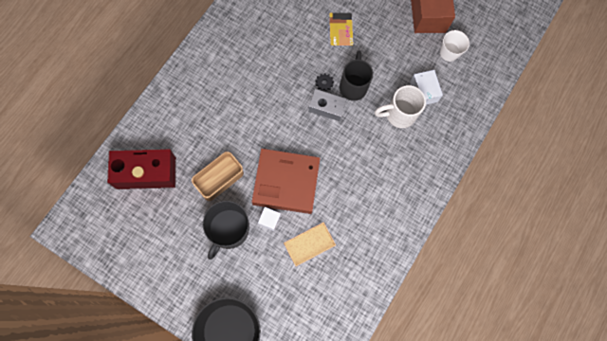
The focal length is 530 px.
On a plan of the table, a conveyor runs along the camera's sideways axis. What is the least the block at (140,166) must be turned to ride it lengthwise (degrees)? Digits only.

2

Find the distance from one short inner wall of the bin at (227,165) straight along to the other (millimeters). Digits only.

99

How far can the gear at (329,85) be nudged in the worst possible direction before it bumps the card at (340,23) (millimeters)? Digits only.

76

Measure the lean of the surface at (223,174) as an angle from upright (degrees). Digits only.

90

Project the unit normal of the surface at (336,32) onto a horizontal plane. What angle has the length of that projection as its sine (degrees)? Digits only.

0

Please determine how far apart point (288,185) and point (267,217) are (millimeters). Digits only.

82

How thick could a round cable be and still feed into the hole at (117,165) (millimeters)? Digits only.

29

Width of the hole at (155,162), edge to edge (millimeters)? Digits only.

17

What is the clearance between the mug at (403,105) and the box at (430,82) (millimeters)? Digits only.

7

